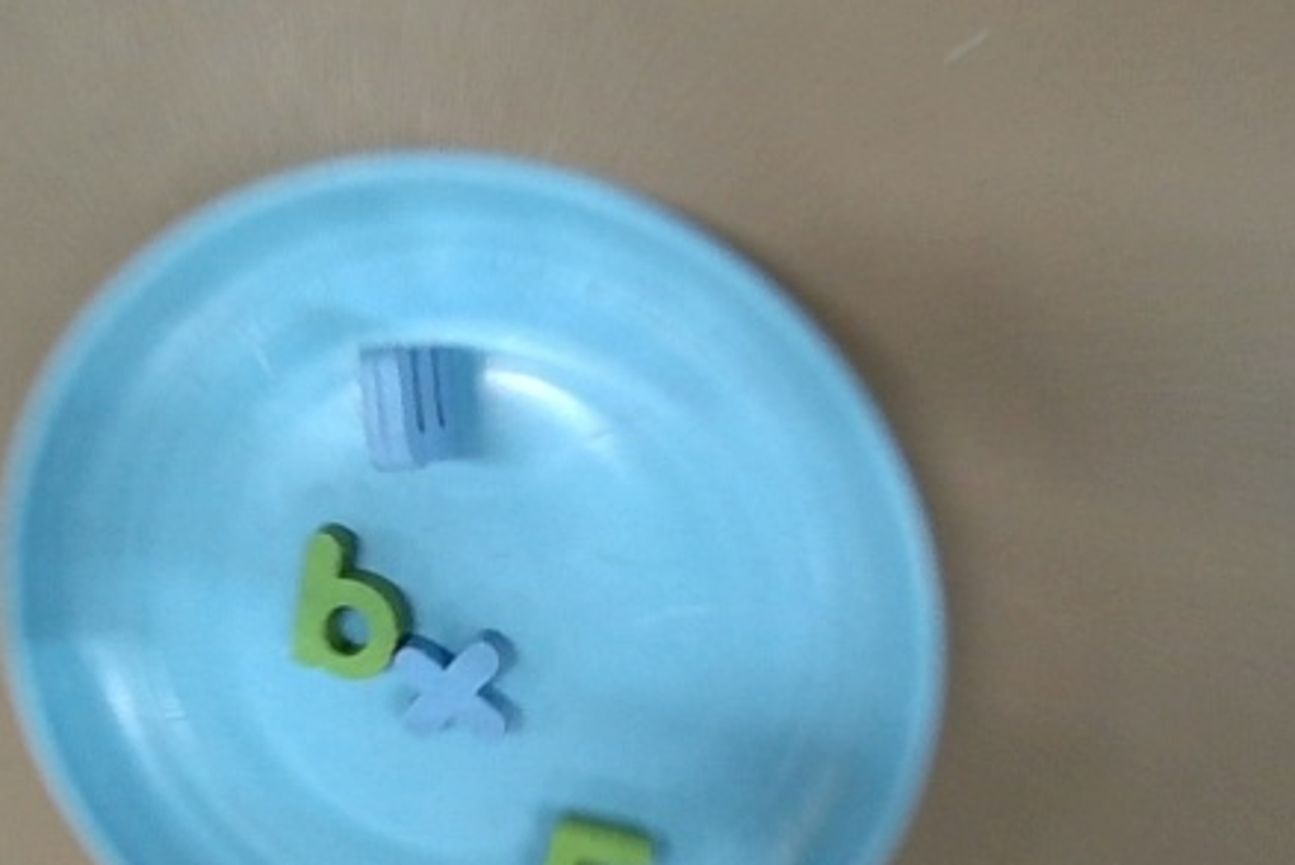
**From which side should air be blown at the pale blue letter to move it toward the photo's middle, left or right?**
left

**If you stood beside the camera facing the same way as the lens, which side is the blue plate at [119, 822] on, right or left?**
left

